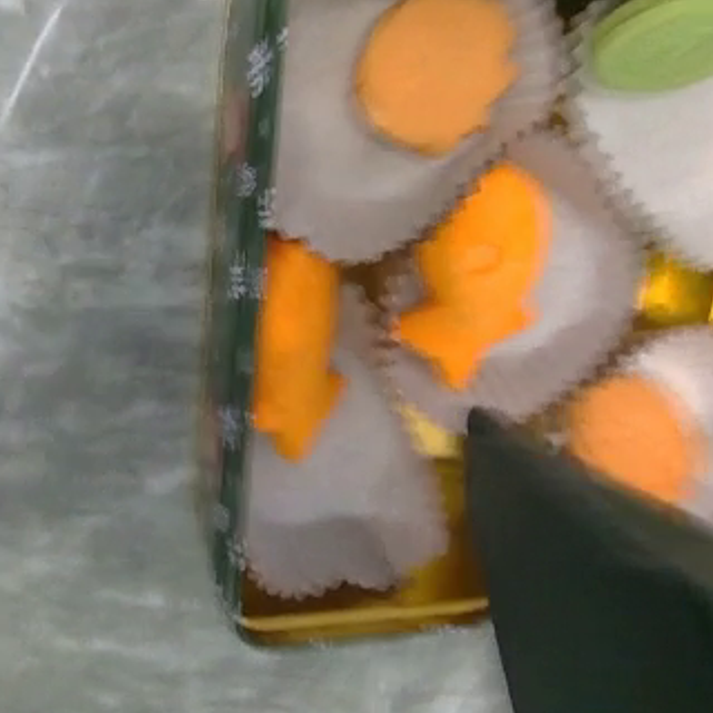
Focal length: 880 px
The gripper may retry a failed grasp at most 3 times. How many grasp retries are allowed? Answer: At most 3 retries.
How about the fish-shaped cookie @ [482, 277], does it exceed 1 in across? Format: JSON Answer: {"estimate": true}
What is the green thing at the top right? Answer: It is a flat, round green piece sitting on a pale paper liner.
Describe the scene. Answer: A dark green tin with a gold interior sits on a mottled grey surface. Inside, orange fish-like shapes, orange rounds and a green round rest in pale fluted paper liners. A dark pointed gripper finger reaches in from the lower right.
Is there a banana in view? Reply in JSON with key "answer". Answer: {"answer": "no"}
